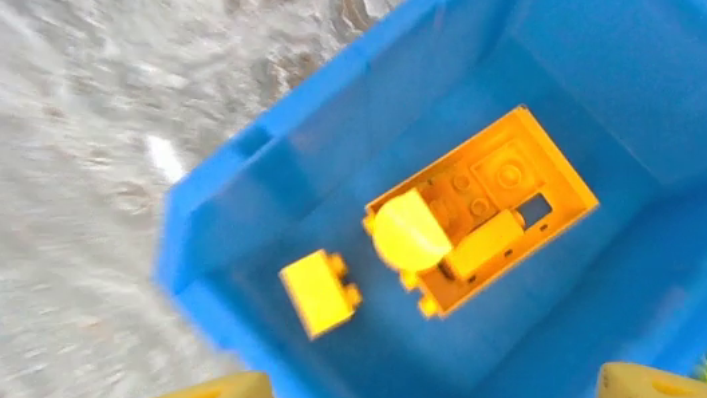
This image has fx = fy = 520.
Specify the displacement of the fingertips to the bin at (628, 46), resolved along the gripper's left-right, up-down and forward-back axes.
3.7 in right, 1.2 in up, 7.1 in forward.
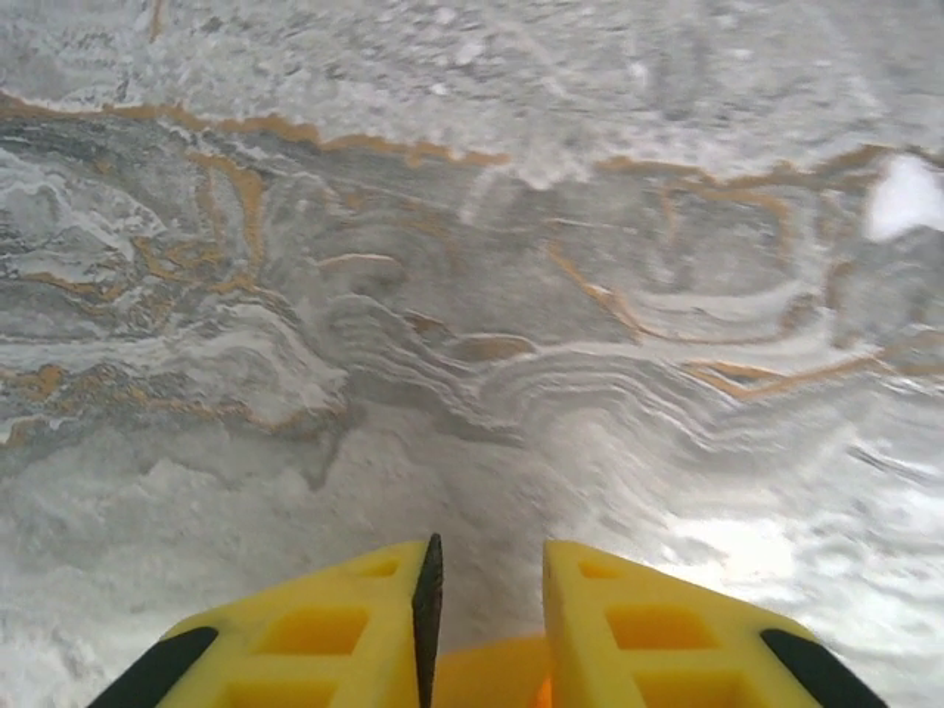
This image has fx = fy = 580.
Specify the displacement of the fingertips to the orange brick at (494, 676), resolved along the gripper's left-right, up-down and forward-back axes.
0.1 in right, 1.5 in down, 0.4 in forward.
